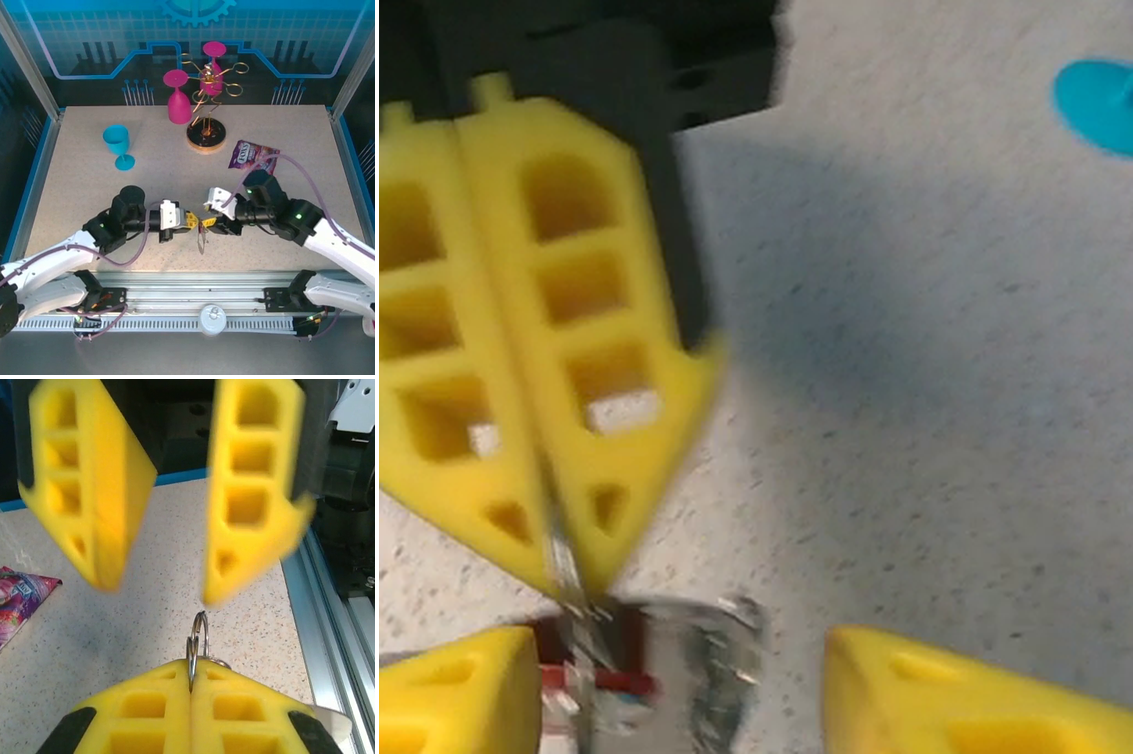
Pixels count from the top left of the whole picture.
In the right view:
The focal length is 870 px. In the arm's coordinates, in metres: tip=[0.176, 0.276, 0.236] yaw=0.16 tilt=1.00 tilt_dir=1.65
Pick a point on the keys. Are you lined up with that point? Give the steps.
Keys: pixel (586, 717)
Where the gripper would land if it went straight down: (659, 709)
Error right in the picture ≈ -0.009 m
Error up in the picture ≈ -0.002 m
Picture right, in the arm's axes = (cos(yaw), sin(yaw)) = (cos(0.16), sin(0.16)) = (0.987, 0.159)
Picture up, in the arm's axes = (-sin(yaw), cos(yaw)) = (-0.159, 0.987)
Move = error right × picture right + error up × picture up = -0.009 × (0.987, 0.159) + (-0.002) × (-0.159, 0.987) = (-0.009, -0.003) m
New position = tip + move = (0.176, 0.276) + (-0.009, -0.003) = (0.167, 0.273) m
Length of the move = √((-0.009)² + (-0.003)²) = 0.009 m
Lined up (within 0.02 m)? 0.009 < 0.02, so yes
